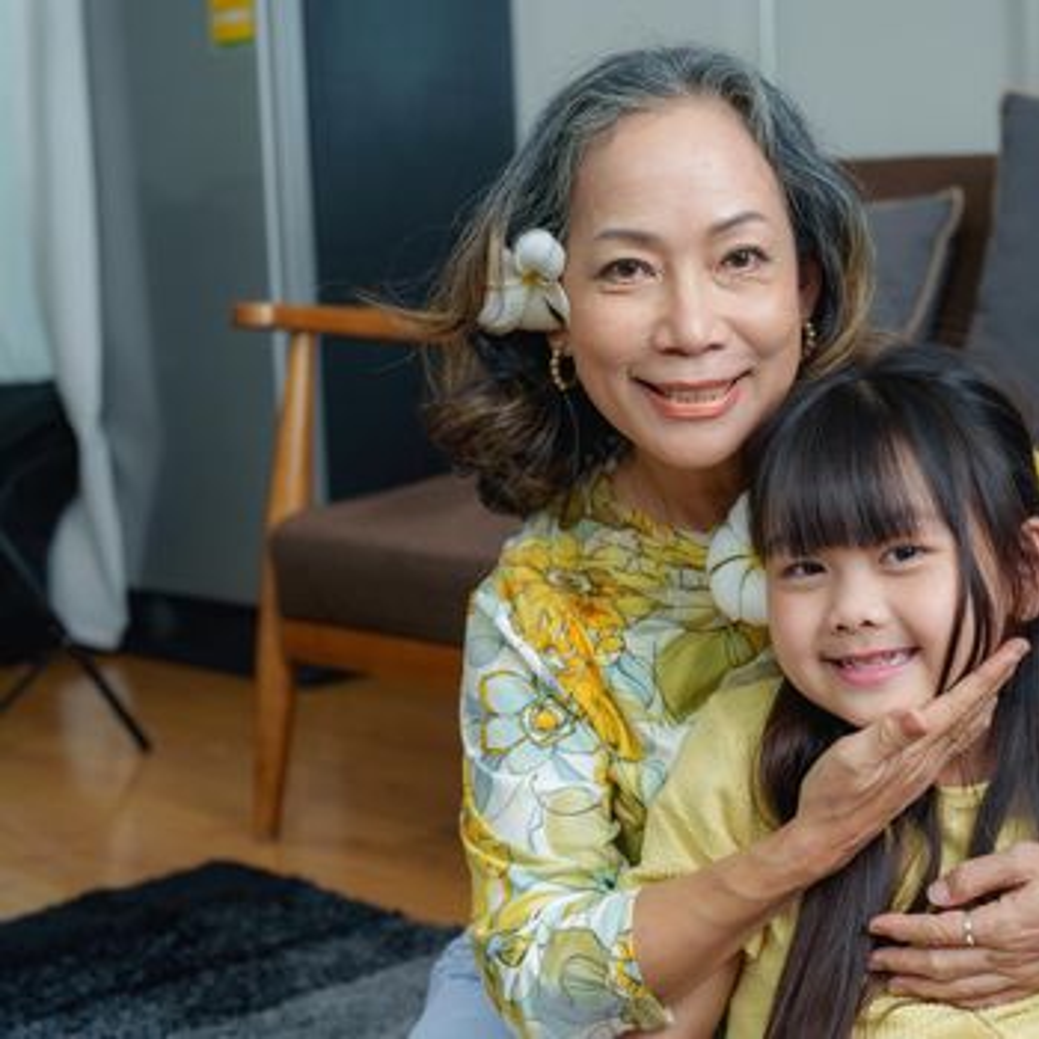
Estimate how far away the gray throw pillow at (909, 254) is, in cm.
272.9
